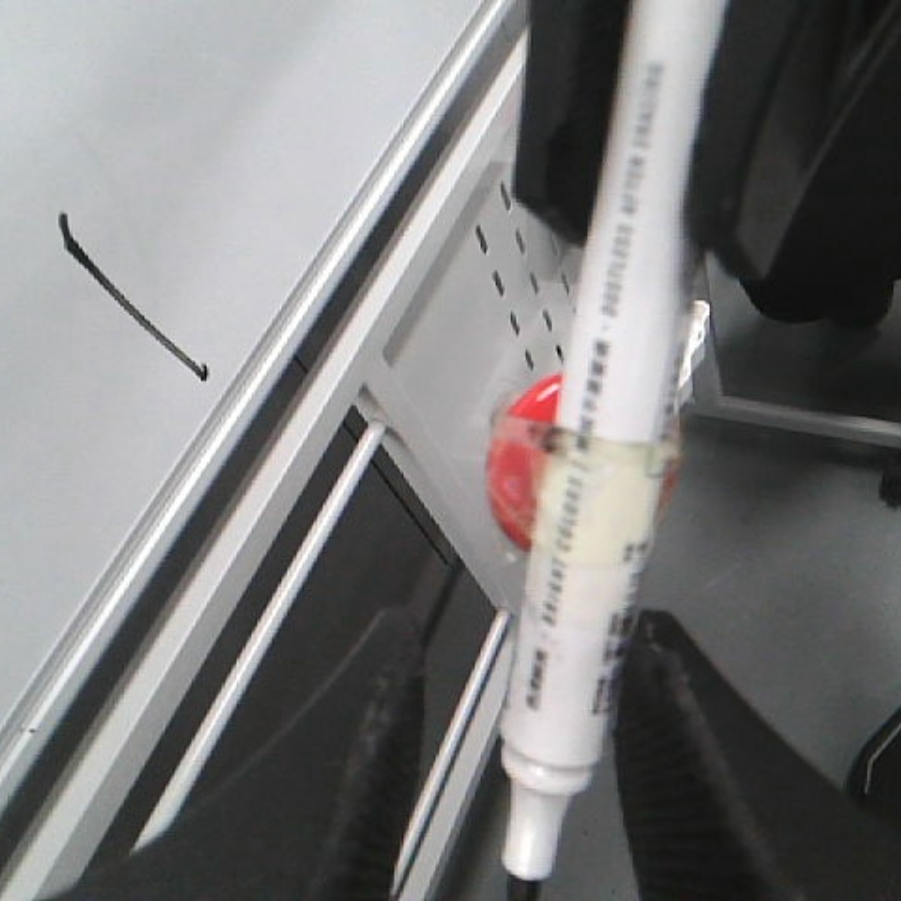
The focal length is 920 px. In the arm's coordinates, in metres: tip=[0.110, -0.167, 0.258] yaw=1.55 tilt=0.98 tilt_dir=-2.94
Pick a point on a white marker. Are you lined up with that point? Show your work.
White marker: pixel (603, 479)
Spot straight below the gripper: (519, 675)
Offset right in the picture ≈ 0.016 m
Offset up in the picture ≈ 0.011 m
Picture right, in the arm's axes = (cos(yaw), sin(yaw)) = (cos(1.55), sin(1.55)) = (0.021, 1.000)
Picture up, in the arm's axes = (-sin(yaw), cos(yaw)) = (-1.000, 0.021)
Move = offset right · picture right + offset up · picture up = 0.016 · (0.021, 1.000) + 0.011 · (-1.000, 0.021) = (-0.011, 0.016) m
New position = tip + move = (0.110, -0.167) + (-0.011, 0.016) = (0.099, -0.151) m
Distance to move = √((-0.011)² + 0.016²) = 0.019 m
Lined up (within 0.02 m)? 0.019 < 0.02, so yes
